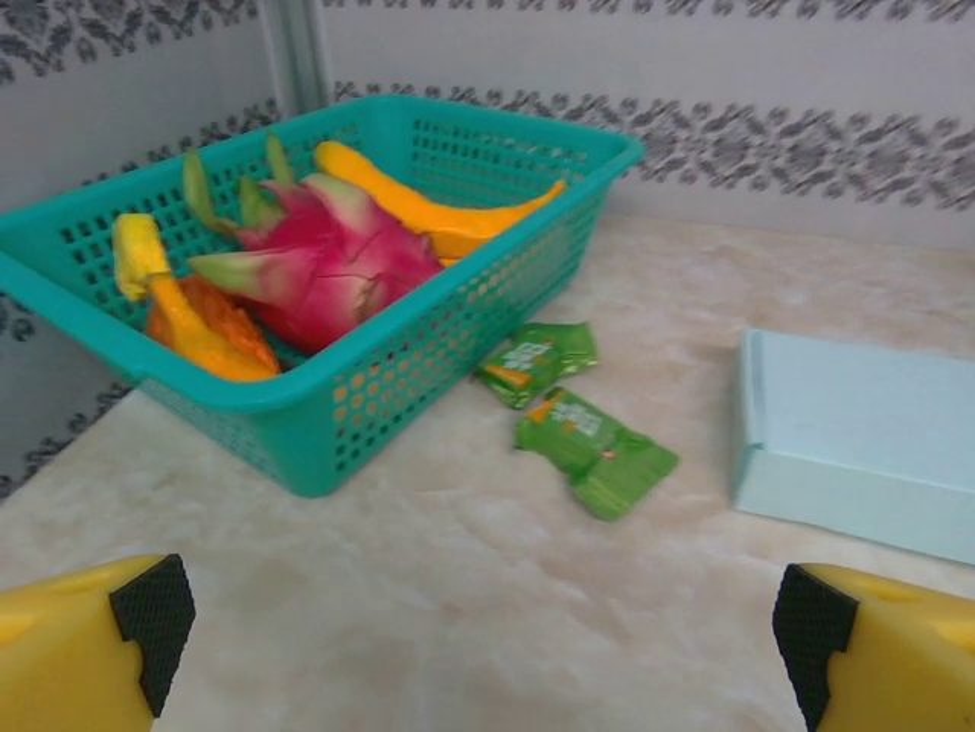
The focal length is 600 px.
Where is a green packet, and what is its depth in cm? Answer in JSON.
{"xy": [614, 464], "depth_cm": 30.8}
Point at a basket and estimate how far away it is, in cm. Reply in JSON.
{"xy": [310, 426], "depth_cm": 25.0}
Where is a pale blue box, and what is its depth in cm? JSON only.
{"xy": [855, 435], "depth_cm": 27.6}
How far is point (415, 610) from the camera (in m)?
0.258
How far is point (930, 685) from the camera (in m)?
0.064
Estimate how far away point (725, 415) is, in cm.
35.0
